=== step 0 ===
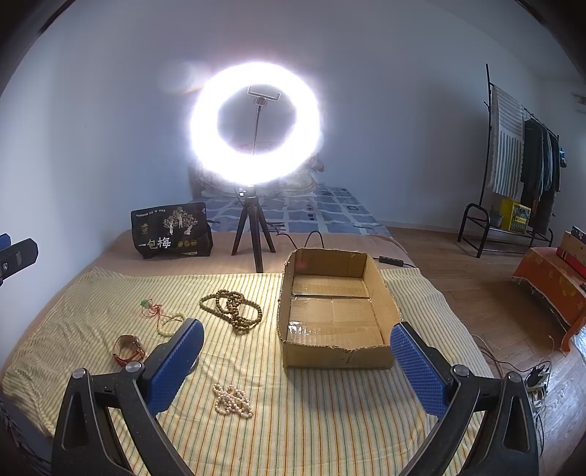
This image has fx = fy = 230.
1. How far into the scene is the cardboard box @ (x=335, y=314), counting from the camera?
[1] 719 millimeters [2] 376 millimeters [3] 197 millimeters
[2] 376 millimeters
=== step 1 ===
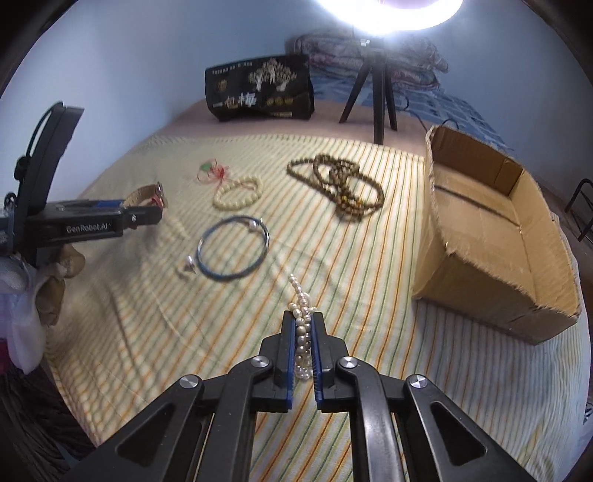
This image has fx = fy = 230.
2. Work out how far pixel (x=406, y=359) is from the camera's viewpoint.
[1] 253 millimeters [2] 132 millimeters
[2] 132 millimeters
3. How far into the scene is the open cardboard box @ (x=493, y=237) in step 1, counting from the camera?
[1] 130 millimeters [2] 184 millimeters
[2] 184 millimeters
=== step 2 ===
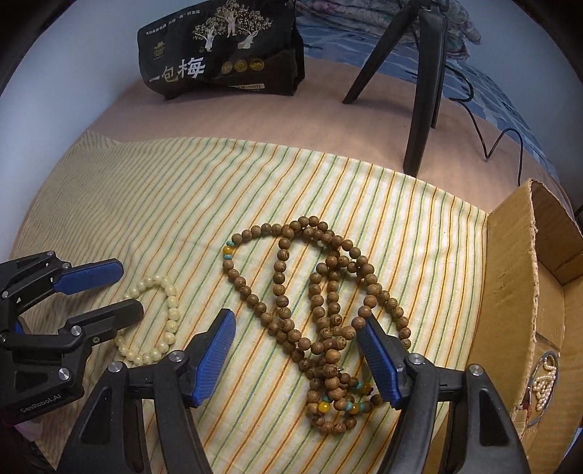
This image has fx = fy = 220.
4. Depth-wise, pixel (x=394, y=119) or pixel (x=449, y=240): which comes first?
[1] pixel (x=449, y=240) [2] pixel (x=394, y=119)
[1] pixel (x=449, y=240)
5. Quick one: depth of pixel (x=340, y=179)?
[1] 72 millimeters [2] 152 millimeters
[2] 152 millimeters
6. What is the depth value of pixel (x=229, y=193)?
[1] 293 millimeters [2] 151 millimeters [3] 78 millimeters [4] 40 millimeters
[2] 151 millimeters
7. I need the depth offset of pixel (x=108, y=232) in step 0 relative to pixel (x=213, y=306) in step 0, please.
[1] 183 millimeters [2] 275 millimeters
[1] 183 millimeters
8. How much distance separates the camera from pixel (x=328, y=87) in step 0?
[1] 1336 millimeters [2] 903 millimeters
[1] 1336 millimeters
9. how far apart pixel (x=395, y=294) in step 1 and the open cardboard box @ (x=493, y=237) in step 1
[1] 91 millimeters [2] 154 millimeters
[2] 154 millimeters
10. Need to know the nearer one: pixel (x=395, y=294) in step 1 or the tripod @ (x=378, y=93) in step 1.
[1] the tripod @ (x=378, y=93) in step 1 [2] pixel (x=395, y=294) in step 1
[2] pixel (x=395, y=294) in step 1
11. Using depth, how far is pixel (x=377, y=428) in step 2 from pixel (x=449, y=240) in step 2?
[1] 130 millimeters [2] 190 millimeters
[1] 130 millimeters
